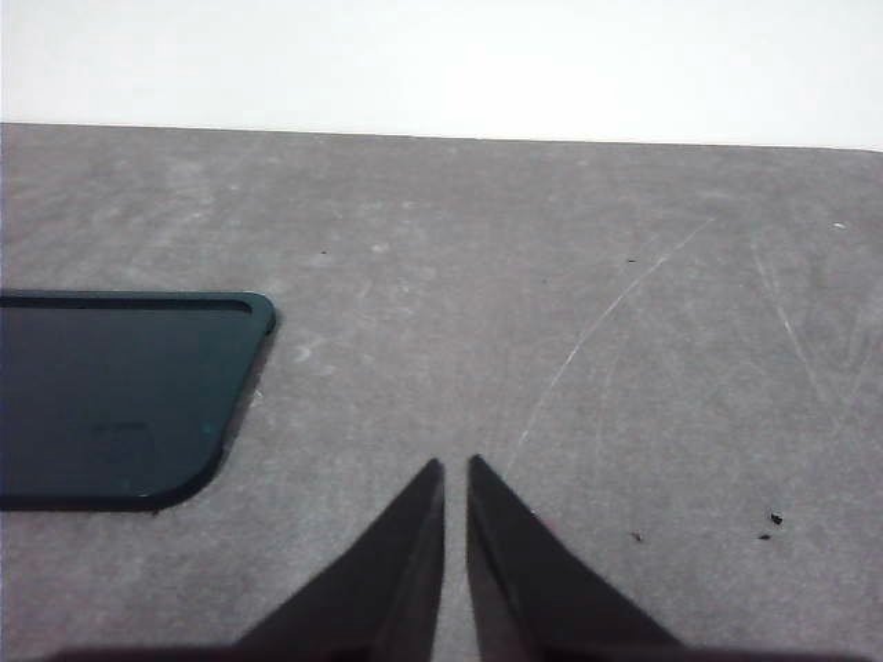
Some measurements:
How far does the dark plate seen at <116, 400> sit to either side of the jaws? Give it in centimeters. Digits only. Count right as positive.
-16.4
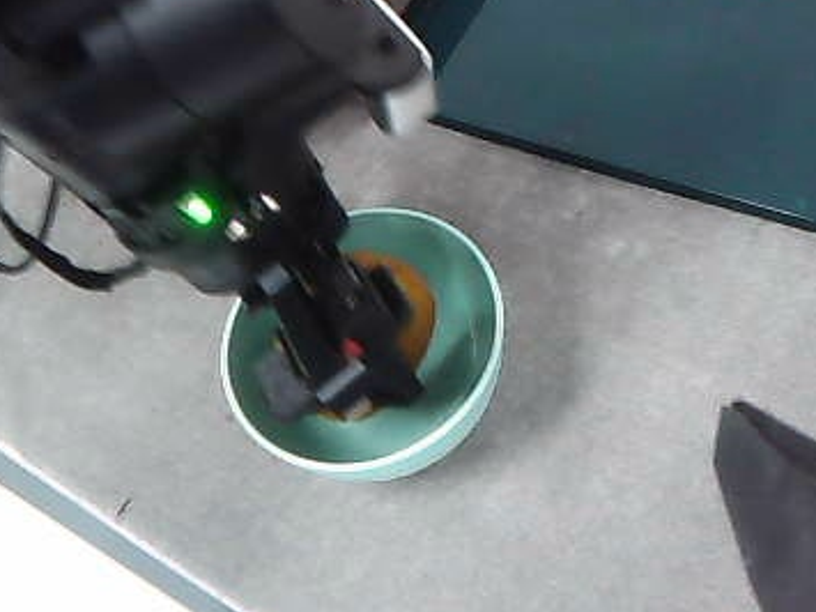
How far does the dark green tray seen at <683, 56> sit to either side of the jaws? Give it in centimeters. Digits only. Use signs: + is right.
+17.3
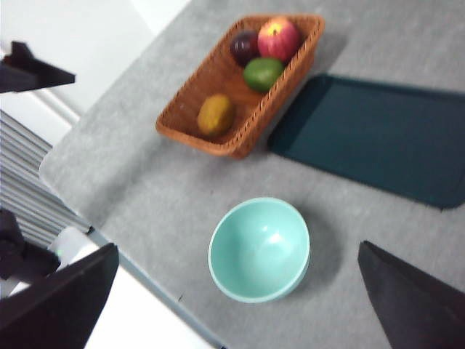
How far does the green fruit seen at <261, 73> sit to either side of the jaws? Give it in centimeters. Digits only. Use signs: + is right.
+3.7
